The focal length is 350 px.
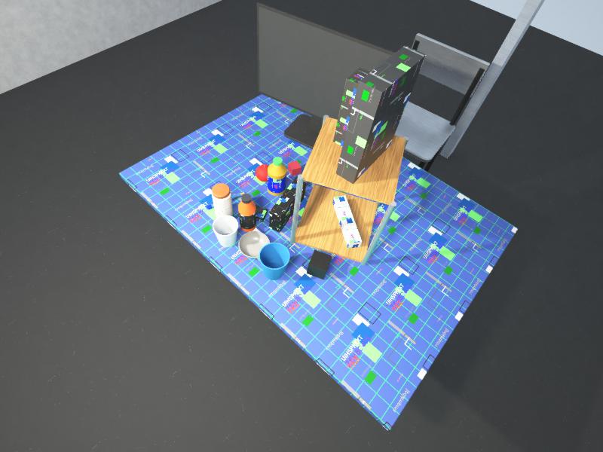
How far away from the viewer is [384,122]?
0.802 m

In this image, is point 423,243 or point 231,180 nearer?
point 423,243

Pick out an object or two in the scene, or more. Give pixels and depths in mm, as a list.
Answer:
- bottle (247,213): 1071 mm
- cube (319,264): 1043 mm
- box (285,206): 1110 mm

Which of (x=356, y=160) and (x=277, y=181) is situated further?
(x=277, y=181)

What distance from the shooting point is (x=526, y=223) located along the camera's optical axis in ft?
7.593

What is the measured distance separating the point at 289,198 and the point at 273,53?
566 mm

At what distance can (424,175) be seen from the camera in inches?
54.45

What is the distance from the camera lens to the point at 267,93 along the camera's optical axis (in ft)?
4.670

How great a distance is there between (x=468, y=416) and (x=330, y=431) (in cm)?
65.5

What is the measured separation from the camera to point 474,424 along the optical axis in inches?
62.69

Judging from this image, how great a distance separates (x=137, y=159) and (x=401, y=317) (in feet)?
6.678

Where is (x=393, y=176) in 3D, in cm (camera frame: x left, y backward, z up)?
(-24.4, -92.1, 13.1)

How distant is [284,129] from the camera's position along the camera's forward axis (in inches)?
57.49

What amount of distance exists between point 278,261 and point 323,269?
0.148 meters

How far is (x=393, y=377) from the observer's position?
934mm

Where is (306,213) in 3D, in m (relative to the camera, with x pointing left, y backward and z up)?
(-0.017, -1.208, 0.043)

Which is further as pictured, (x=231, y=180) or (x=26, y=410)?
(x=26, y=410)

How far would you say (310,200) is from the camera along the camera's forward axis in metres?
1.242
